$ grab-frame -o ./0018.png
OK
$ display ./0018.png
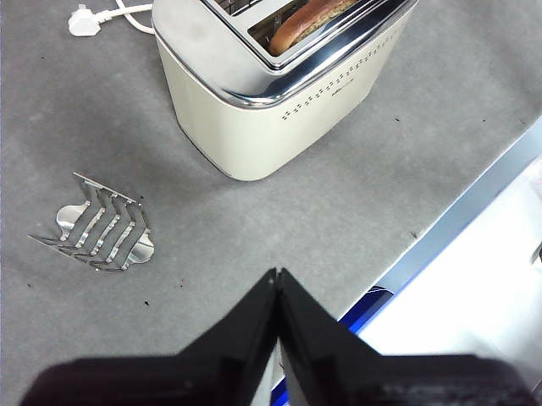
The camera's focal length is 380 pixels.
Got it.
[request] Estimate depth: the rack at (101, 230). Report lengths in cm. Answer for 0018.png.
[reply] about 43.6 centimetres
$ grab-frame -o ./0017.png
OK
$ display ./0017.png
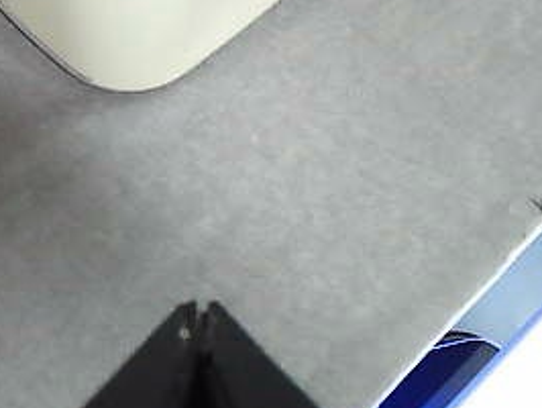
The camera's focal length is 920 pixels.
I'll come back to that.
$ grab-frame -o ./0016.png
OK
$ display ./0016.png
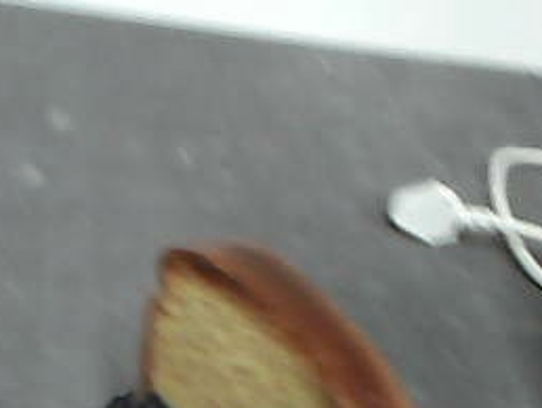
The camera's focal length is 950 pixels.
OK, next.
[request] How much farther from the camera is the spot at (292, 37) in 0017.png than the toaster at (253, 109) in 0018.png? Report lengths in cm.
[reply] 17.8 centimetres
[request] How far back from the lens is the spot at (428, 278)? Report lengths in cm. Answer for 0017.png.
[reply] about 46.4 centimetres
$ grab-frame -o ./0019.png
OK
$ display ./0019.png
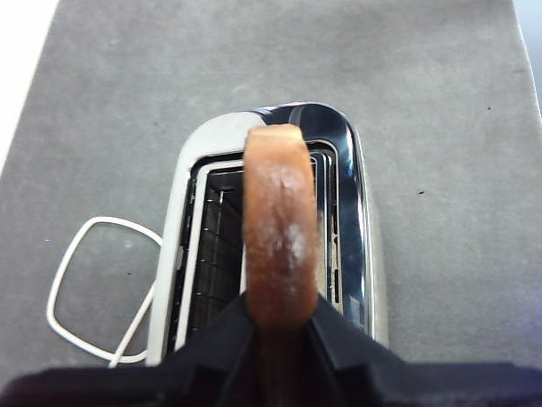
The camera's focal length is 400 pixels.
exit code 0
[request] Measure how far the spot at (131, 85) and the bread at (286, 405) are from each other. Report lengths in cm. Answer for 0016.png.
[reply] about 44.1 centimetres
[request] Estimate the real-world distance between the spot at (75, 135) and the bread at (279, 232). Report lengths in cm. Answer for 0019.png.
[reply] about 66.5 centimetres
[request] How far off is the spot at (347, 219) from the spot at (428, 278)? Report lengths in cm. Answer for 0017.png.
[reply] about 4.8 centimetres
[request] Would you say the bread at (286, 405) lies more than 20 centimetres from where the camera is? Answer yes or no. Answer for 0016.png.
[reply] yes
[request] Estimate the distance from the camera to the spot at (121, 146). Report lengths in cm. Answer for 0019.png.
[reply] about 62.2 centimetres
